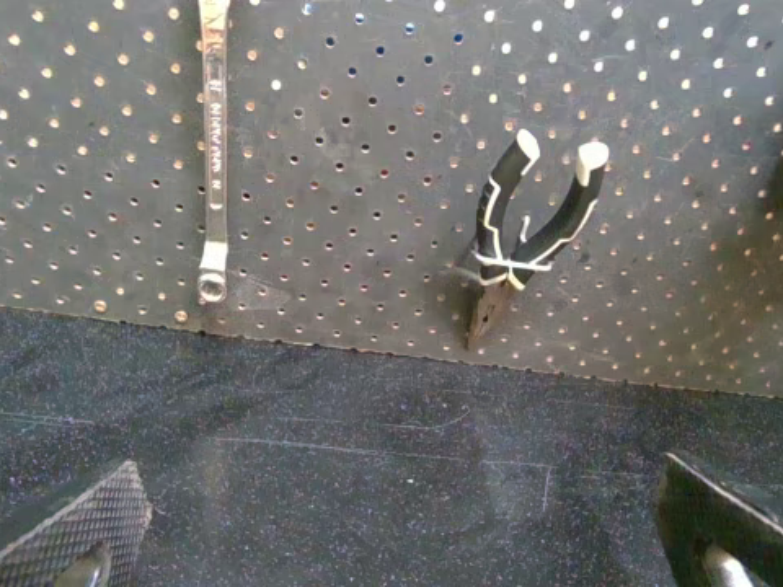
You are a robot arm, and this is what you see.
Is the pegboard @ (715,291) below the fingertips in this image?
No.
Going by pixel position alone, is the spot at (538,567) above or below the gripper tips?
The spot at (538,567) appears below the gripper tips in the camera image.
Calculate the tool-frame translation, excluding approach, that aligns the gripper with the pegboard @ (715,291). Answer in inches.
Move 8.4 in right and 3.5 in down.
